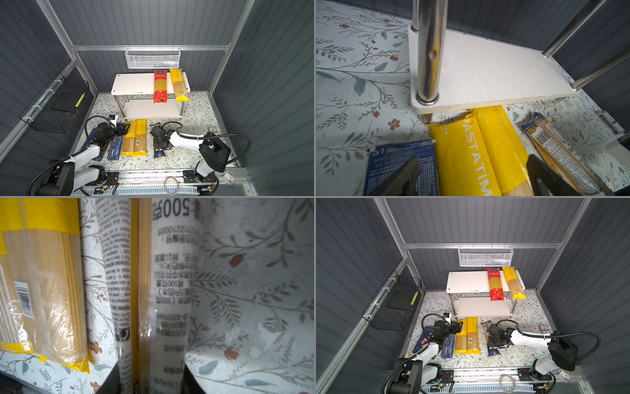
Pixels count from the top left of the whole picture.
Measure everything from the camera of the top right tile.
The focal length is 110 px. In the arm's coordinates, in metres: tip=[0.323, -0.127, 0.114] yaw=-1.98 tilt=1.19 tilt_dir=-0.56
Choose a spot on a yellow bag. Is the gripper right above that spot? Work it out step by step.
Yellow bag: pixel (460, 152)
Spot straight below the gripper: (454, 172)
Error right in the image ≈ 0.007 m
Error up in the image ≈ 0.024 m
Image right, in the arm's axes = (cos(yaw), sin(yaw)) = (cos(-1.98), sin(-1.98)) = (-0.398, -0.917)
Image up, in the arm's axes = (-sin(yaw), cos(yaw)) = (0.917, -0.398)
Move = error right × image right + error up × image up = 0.007 × (-0.398, -0.917) + 0.024 × (0.917, -0.398) = (0.019, -0.016) m
Target = tip + move = (0.323, -0.127) + (0.019, -0.016) = (0.342, -0.143) m
Distance to move = √(0.019² + (-0.016)²) = 0.025 m
Lined up (within 0.02 m)? 0.025 ≥ 0.02, so no
